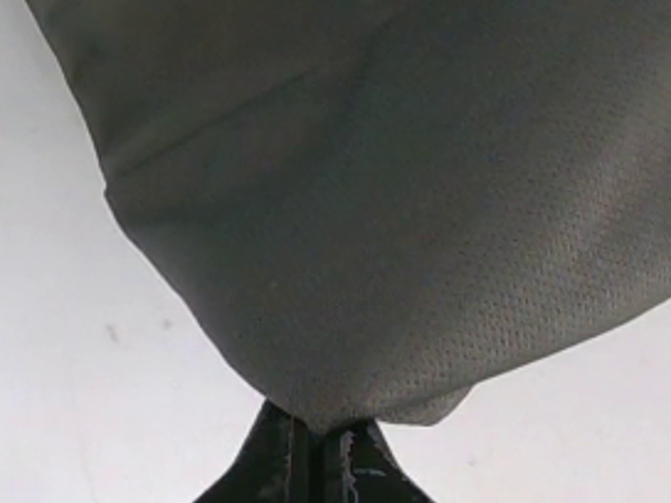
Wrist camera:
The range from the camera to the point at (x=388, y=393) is 14 centimeters.
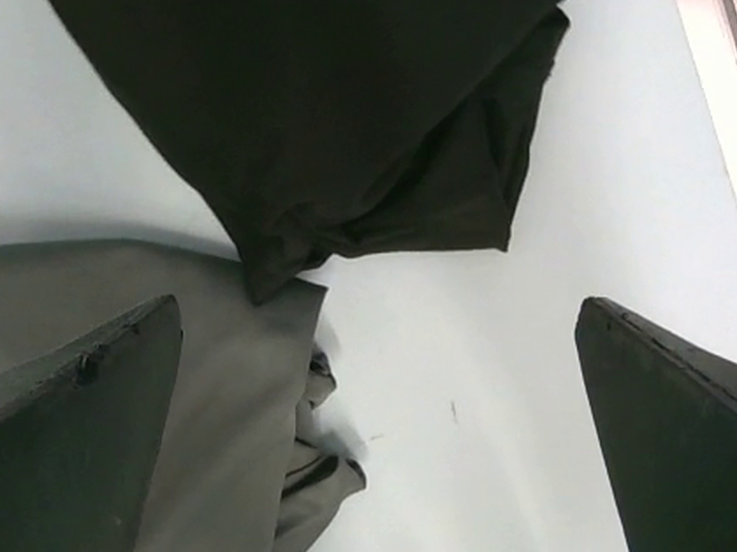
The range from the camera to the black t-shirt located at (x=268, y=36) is 26 centimeters.
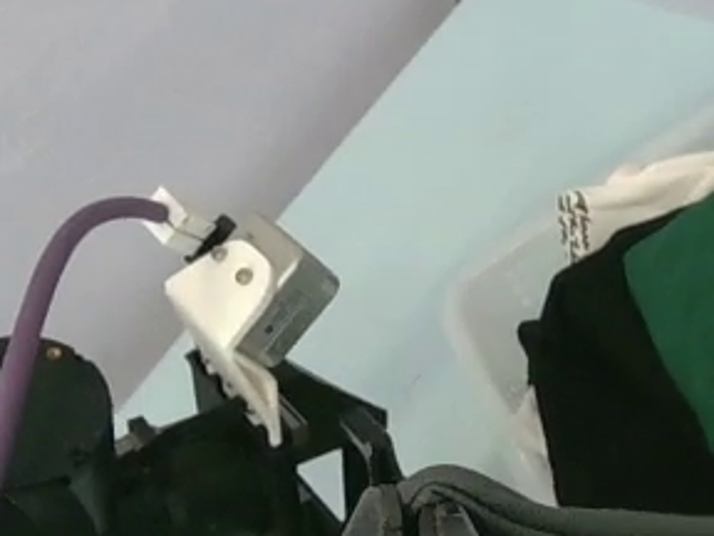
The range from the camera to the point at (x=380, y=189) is 87 centimeters.
